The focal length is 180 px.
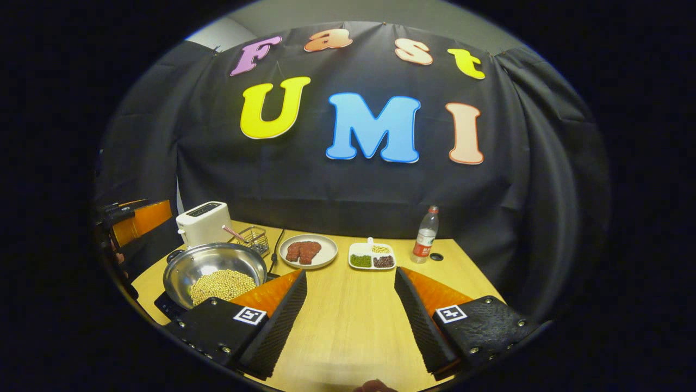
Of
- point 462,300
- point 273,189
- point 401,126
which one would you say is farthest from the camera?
point 273,189

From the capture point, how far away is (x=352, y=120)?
593 mm

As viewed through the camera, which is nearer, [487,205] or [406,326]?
[406,326]

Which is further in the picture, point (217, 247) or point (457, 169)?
point (457, 169)

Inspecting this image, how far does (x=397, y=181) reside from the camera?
0.63 m

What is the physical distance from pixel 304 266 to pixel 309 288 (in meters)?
0.08

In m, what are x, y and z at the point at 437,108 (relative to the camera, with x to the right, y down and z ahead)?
(0.350, -0.413, 0.543)

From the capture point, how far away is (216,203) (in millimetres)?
567

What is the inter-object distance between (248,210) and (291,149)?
38.7 centimetres

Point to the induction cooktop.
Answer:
[165,305]

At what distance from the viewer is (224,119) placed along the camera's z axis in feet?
1.98

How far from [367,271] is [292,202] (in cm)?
42.7

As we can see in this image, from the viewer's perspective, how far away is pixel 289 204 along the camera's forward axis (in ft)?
2.30

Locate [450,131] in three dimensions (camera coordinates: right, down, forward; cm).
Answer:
(39.8, -30.7, 55.7)

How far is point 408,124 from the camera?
57.5 cm

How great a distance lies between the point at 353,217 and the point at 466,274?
1.604 feet

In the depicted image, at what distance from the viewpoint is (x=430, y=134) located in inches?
22.58

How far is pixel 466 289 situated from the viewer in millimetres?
364
